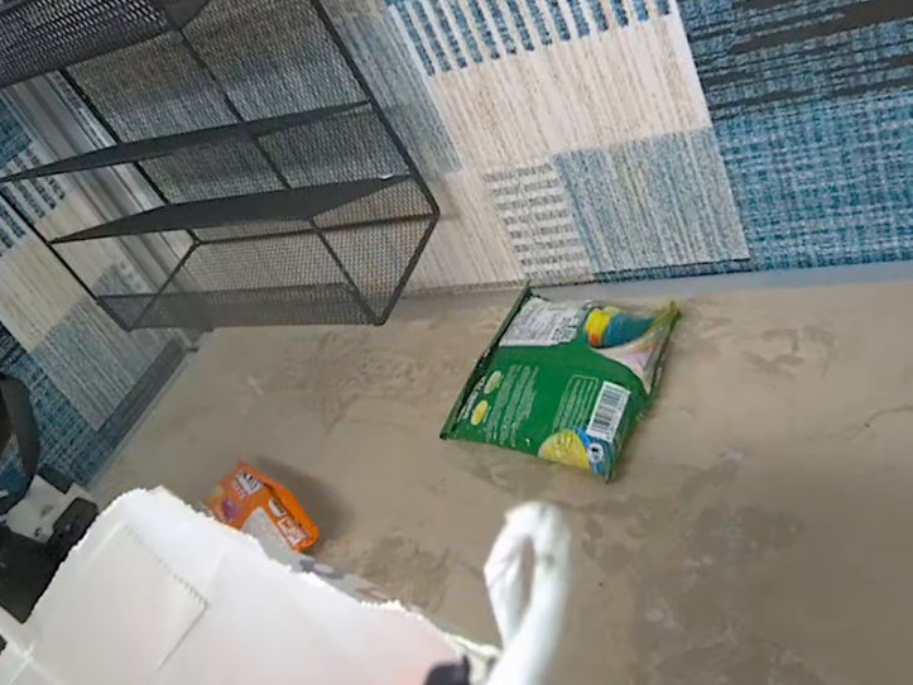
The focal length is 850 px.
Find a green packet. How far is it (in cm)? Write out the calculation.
Position in the image: (562, 384)
Edges: (539, 456), (579, 303)
Apparent span = √((579 - 539)² + (456 - 303)²) = 158 px
Physical span ≈ 11.0 cm
Depth = focal length · physical span / apparent span = 850 · 11.0 / 158 = 59.2 cm
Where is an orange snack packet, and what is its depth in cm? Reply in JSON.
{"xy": [250, 501], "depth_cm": 63.6}
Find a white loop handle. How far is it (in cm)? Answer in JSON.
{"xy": [520, 674], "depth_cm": 8.4}
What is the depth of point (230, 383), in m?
0.833
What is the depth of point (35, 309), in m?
0.858
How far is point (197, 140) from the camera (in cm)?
72.0
